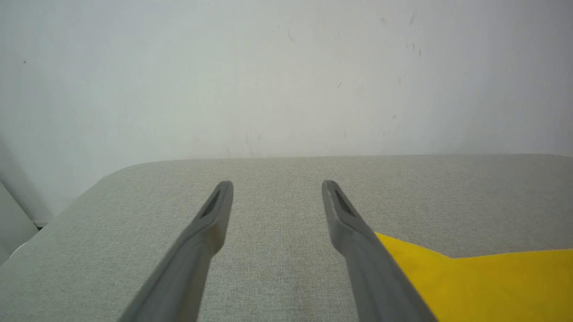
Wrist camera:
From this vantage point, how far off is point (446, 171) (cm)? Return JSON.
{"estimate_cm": 35.3}
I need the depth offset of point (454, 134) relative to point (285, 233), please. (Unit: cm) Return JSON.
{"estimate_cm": 34.1}
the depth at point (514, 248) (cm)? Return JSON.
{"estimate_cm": 21.8}
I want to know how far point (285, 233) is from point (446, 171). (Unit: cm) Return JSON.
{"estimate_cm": 28.8}
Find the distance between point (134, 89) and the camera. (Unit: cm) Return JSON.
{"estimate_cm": 53.9}
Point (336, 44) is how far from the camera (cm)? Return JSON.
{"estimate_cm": 48.4}
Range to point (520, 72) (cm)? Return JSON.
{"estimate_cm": 50.9}
